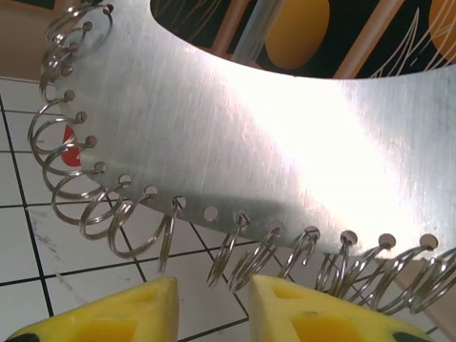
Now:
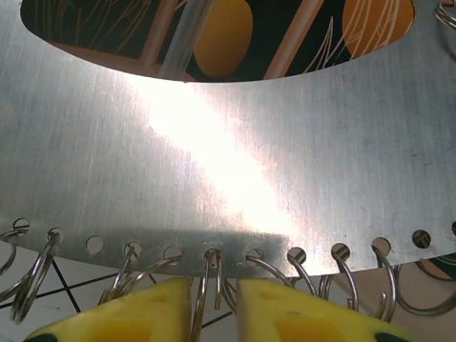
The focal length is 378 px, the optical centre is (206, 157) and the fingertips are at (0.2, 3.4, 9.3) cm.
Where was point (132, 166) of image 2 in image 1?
[244, 149]
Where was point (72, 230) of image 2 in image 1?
[193, 199]
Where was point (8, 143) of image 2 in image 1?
[140, 122]
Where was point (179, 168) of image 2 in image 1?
[286, 154]
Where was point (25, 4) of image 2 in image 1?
out of view
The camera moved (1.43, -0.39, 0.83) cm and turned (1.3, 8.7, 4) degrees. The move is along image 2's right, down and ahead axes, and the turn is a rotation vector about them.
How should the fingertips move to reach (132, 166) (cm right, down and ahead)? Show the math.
Match in image 1: (244, 149)
Lens distortion: small
With the camera's turn undone = (244, 149) rotated by (-1.3, -8.7, -4) degrees = (186, 157)
Disparity in x = 186 − 132 = 54 px
Pixels from centre = 186 − 206 = -20 px
Depth = (focal length × move right − pixels from centre × move ahead) ÷ disparity = (378 × 1.43 − (-20) × 0.83) ÷ 54 = (540.54 − (-16.6)) ÷ 54 = 557.14 ÷ 54 = 10.3 cm
Right of the camera = (x − centre x) × depth ÷ focal length = (132 − 206) × 10.3 ÷ 378 = -2.0 cm
Down from the camera = (y − centre y) × depth ÷ focal length = (166 − 157) × 10.3 ÷ 378 = 0.2 cm
From the fingertips = (right, down, depth) − fingertips = (-2.0, 0.2, 10.3) − (0.2, 3.4, 9.3) = (-2.2, -3.2, 1.0) cm
If I closed now, would that point be between the fingertips? no
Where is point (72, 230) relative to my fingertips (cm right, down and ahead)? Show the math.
Match in image 1: (193, 199)
Lens distortion: small
With the camera's turn undone = (193, 199) rotated by (-1.3, -8.7, -4) degrees = (138, 211)
Disparity in x = 138 − 72 = 66 px
Pixels from centre = 138 − 206 = -68 px
Depth = (focal length × move right − pixels from centre × move ahead) ÷ disparity = (378 × 1.43 − (-68) × 0.83) ÷ 66 = (540.54 − (-56.44)) ÷ 66 = 596.98 ÷ 66 = 9.0 cm
Right of the camera = (x − centre x) × depth ÷ focal length = (72 − 206) × 9.0 ÷ 378 = -3.2 cm
Down from the camera = (y − centre y) × depth ÷ focal length = (230 − 157) × 9.0 ÷ 378 = 1.7 cm
From the fingertips = (right, down, depth) − fingertips = (-3.2, 1.7, 9.0) − (0.2, 3.4, 9.3) = (-3.4, -1.7, -0.3) cm
If I closed now, would that point be between the fingertips? maybe
